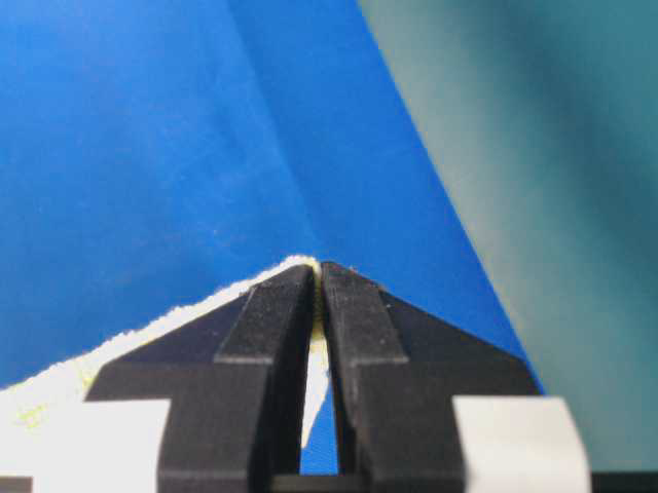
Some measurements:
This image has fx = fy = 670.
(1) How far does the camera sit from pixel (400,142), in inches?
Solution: Around 13.9 in.
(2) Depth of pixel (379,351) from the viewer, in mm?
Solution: 86 mm.
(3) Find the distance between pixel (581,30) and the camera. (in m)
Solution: Approximately 0.297 m.
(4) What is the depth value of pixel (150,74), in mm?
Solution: About 354 mm from the camera.
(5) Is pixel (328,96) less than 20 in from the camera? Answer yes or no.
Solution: Yes.
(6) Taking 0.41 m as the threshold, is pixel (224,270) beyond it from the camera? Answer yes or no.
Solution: No.
